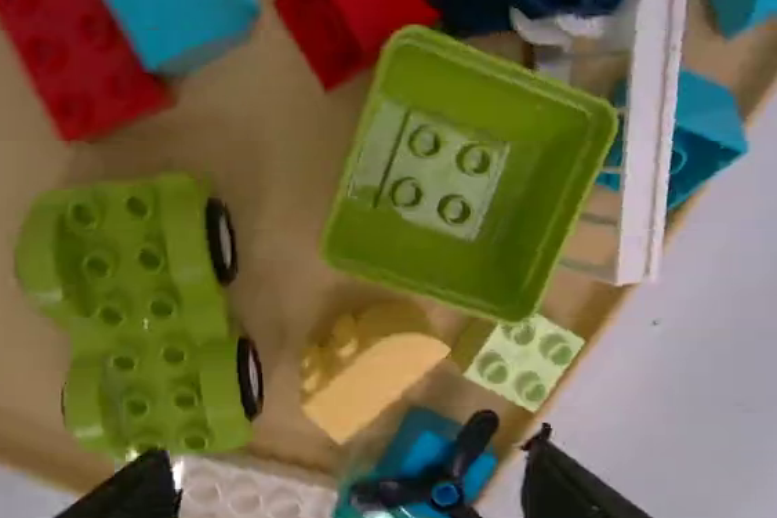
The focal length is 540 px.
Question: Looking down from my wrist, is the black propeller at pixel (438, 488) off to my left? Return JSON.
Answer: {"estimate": false}

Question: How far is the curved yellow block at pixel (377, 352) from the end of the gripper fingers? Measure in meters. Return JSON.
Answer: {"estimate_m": 0.07}

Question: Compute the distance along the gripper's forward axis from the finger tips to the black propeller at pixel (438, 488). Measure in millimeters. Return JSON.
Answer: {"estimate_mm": 67}

